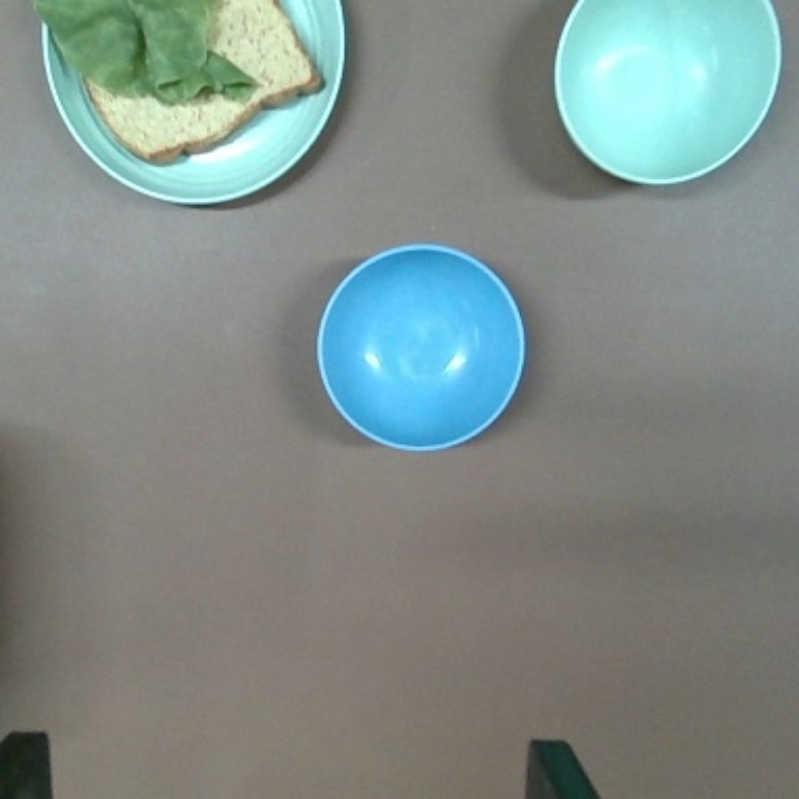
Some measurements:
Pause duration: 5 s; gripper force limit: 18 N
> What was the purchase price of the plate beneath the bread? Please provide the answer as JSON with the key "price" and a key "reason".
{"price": null, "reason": "The price of the plate cannot be determined from a photograph."}
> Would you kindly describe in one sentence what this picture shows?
The picture shows a plain brownish-grey surface viewed from above, holding two empty round bowls and a plate with bread and green lettuce, with the dark tips of a gripper at the lower edge.
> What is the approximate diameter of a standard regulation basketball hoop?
A standard basketball hoop has an inner diameter of approximately 46 centimetres (18 inches).
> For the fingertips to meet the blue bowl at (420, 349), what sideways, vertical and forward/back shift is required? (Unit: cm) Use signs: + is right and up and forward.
(+6.6, +11.7, +41.7)
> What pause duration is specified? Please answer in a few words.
5 seconds
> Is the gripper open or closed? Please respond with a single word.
Open
